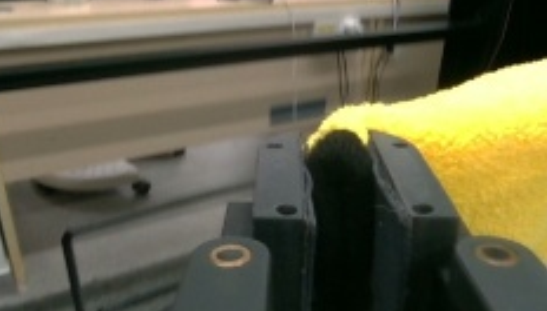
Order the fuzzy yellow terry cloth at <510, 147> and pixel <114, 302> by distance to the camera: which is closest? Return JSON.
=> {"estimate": "fuzzy yellow terry cloth at <510, 147>"}
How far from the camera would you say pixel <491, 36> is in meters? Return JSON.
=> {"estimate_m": 1.45}
